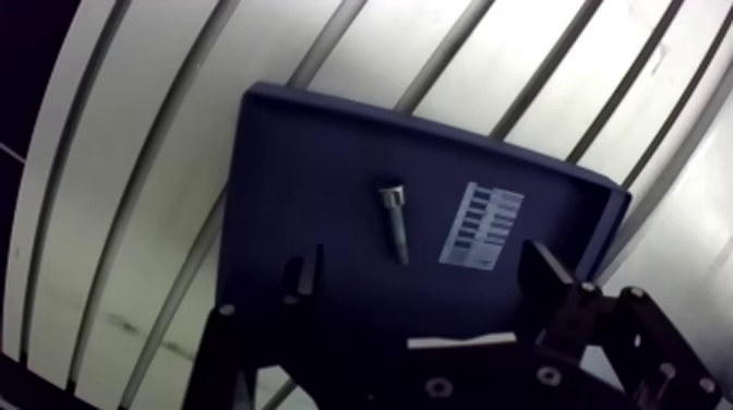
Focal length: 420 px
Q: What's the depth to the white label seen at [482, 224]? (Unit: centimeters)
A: 22.4 centimetres or so.
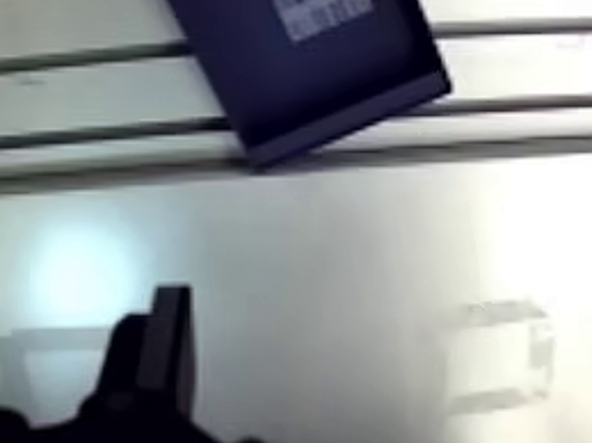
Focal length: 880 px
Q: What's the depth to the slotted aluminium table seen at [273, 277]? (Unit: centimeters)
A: 56.8 centimetres or so.
